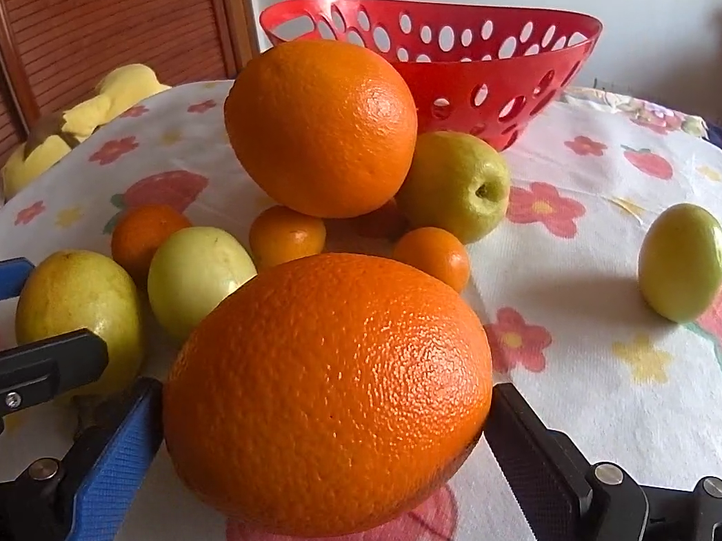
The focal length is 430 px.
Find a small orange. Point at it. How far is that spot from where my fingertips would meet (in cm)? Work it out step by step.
Where the fingertips would meet: at (329, 380), depth ≈ 12.9 cm
Small orange: at (430, 250), depth ≈ 17.5 cm
Forward = object depth - fingertip depth = 17.5 - 12.9 = 4.6 cm
Right of the fingertips ≈ 4.3 cm
Down from the fingertips ≈ -4.2 cm
Total distance = √(forward² + right² + down²) = √(4.6² + 4.3² + (-4.2)²) = 7.6 cm
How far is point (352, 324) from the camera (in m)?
0.086
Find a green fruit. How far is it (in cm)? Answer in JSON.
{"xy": [683, 256], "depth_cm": 13.7}
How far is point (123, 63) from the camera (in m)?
0.862
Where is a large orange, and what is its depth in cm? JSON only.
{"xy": [330, 393], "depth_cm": 7.9}
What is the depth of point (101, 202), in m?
0.298
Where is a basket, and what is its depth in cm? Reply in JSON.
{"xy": [480, 69], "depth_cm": 18.3}
